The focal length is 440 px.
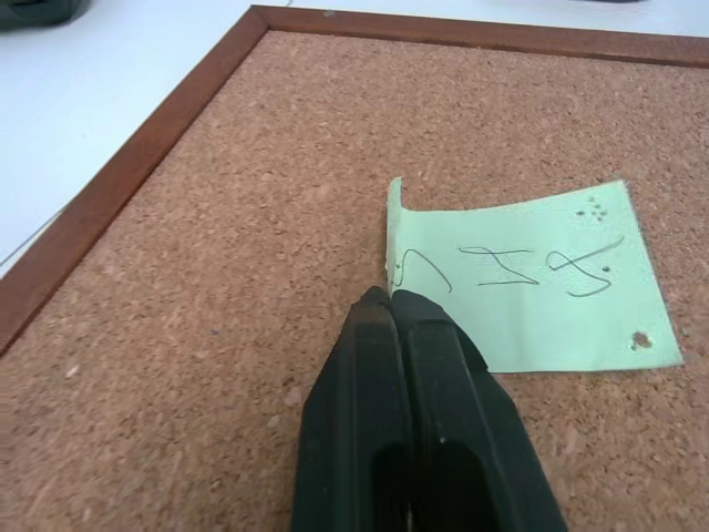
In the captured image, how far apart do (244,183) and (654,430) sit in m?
0.130

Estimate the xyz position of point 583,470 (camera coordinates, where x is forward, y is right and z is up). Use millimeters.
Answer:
(88, 46, -41)

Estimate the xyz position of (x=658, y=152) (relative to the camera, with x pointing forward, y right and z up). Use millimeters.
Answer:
(139, 97, 37)

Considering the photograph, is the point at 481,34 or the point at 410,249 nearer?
the point at 410,249

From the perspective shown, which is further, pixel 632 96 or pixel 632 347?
pixel 632 96

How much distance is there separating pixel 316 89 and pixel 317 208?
2.62 inches

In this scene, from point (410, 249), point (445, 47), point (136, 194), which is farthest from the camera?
point (445, 47)

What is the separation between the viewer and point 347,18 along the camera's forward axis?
0.203 m

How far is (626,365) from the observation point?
99mm

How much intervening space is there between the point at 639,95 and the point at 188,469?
18.6 cm

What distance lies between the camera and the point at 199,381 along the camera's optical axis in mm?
105

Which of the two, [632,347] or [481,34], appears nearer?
[632,347]

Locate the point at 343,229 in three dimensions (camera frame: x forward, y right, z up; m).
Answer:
(0.130, -0.003, 0.011)

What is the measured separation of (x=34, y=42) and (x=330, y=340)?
10.68 inches

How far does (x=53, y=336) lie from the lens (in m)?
0.116

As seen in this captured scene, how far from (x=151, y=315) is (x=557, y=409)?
0.104 meters

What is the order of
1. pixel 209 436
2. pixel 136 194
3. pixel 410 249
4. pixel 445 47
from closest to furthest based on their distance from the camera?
pixel 209 436
pixel 410 249
pixel 136 194
pixel 445 47

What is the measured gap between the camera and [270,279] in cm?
12.1

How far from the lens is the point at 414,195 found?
13.6cm

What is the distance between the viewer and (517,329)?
10.7 cm

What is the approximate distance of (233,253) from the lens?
12.8cm

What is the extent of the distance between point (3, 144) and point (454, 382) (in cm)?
22.5

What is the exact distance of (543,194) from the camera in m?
0.132
